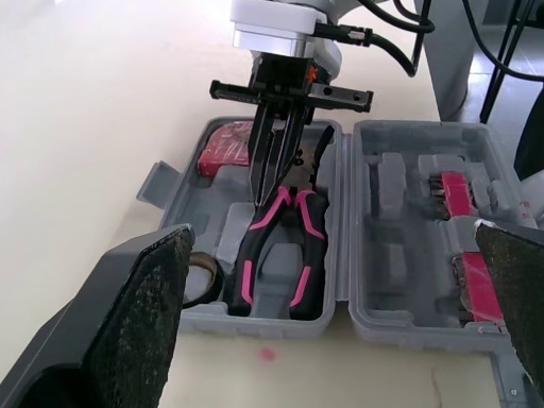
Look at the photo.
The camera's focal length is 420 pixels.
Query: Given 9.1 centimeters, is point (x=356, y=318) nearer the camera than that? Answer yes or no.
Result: no
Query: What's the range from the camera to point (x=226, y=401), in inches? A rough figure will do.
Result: Close to 8 inches.
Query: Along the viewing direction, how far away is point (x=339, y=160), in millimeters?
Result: Close to 305 millimeters.
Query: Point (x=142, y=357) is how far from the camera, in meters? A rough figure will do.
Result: 0.07 meters or so.
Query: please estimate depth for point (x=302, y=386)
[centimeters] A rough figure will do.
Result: Around 21 centimeters.
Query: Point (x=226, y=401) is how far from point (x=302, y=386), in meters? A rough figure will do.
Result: About 0.04 meters.
